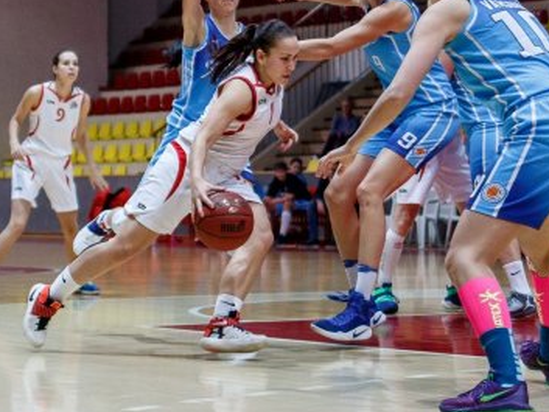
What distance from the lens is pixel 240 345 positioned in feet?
21.3

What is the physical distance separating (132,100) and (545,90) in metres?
21.1

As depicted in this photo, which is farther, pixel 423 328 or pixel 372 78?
pixel 372 78

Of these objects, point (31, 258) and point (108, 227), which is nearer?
point (108, 227)

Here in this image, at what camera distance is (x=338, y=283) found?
37.5ft

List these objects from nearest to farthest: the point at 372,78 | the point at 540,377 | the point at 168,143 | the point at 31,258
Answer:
the point at 540,377 → the point at 168,143 → the point at 31,258 → the point at 372,78

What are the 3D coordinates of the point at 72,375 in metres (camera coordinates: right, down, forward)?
(-0.83, 0.69, 5.79)

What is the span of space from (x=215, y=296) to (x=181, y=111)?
9.92ft

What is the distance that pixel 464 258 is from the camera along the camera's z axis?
484cm

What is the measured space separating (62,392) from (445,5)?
6.59ft

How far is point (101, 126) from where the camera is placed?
25914mm

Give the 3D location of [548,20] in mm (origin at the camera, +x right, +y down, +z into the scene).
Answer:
(4014, -2714, 20512)

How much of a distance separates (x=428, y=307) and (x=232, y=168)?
2650mm

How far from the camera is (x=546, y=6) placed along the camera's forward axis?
2104 centimetres

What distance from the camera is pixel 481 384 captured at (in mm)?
4723

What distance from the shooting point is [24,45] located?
27119 mm

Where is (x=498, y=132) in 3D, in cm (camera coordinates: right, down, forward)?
(108, -35, 674)

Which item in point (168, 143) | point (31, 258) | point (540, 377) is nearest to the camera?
point (540, 377)

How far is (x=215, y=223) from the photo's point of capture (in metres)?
6.14

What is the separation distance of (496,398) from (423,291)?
227 inches

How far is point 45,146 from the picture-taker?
10.7 metres

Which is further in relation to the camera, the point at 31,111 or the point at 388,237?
the point at 31,111

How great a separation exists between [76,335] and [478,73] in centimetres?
320
